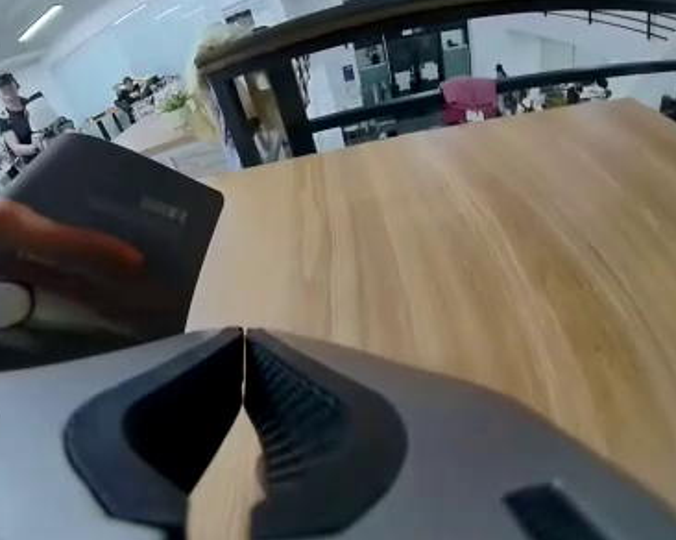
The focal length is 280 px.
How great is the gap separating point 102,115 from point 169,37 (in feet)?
6.837

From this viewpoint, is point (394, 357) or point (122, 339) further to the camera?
point (394, 357)

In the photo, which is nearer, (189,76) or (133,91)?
(189,76)

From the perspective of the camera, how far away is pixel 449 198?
1.280ft

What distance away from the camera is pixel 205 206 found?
0.184 meters

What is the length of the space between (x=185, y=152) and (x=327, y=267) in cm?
90.1

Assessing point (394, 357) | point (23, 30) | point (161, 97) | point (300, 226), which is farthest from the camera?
point (23, 30)

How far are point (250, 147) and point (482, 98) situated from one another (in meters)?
0.575

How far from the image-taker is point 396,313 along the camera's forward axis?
0.294 metres

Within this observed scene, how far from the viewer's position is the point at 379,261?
13.36 inches

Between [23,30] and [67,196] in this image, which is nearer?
[67,196]

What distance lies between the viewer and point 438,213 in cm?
37.4

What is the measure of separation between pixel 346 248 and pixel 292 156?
1.314 ft

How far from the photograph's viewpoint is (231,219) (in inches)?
17.14

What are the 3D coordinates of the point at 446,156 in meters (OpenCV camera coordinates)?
(0.192, -0.181, 0.459)

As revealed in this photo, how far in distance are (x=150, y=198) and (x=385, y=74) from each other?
7.210 m

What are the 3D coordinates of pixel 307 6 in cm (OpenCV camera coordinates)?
(-23.7, -561.8, 440.4)

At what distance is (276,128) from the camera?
0.684 m

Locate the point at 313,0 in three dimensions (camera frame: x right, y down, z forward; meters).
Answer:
(-0.094, -5.713, 4.347)

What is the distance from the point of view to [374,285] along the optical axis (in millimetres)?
318

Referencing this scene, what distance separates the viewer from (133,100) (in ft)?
10.208

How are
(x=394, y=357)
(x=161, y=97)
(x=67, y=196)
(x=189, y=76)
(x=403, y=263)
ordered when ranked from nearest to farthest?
(x=67, y=196)
(x=394, y=357)
(x=403, y=263)
(x=189, y=76)
(x=161, y=97)

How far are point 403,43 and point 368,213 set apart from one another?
7281 millimetres
